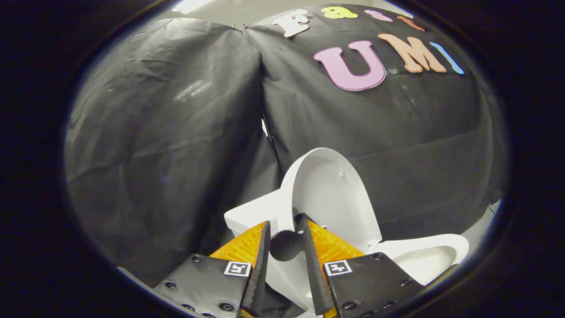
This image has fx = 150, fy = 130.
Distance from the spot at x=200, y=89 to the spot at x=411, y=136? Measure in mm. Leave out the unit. 859
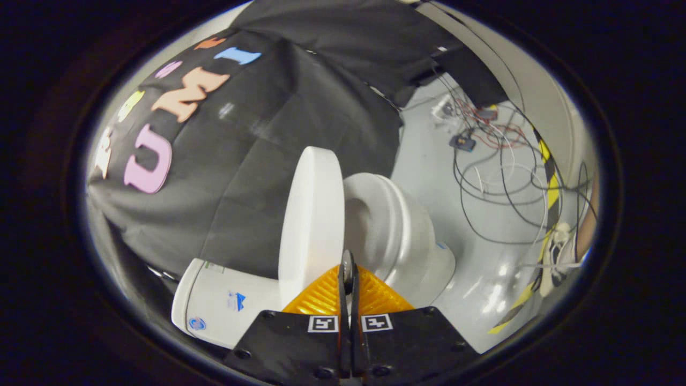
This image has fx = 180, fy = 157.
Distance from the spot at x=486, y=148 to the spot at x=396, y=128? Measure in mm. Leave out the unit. 675
